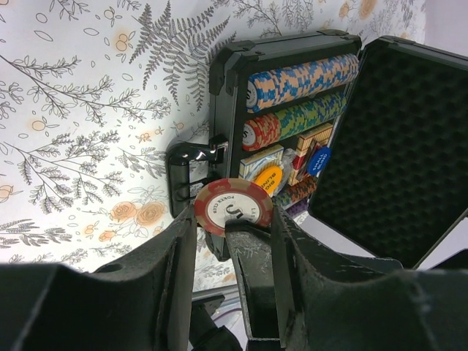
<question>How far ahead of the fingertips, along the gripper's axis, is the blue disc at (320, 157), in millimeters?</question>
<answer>About 216 mm.</answer>
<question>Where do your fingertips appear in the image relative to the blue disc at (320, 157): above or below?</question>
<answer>In the image, the fingertips are below the blue disc at (320, 157).</answer>
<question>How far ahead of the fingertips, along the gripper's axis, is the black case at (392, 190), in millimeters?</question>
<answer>About 186 mm.</answer>
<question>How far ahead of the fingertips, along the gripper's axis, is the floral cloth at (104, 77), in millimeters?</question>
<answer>About 139 mm.</answer>
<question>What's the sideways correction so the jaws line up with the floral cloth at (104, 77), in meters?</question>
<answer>For the floral cloth at (104, 77): 0.110 m left.</answer>
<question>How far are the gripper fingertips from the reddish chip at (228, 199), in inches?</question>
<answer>Around 0.5 in to the reddish chip at (228, 199).</answer>
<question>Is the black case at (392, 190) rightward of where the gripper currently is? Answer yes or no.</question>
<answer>yes</answer>
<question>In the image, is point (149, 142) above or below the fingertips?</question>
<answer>Point (149, 142) appears above the fingertips in the image.</answer>
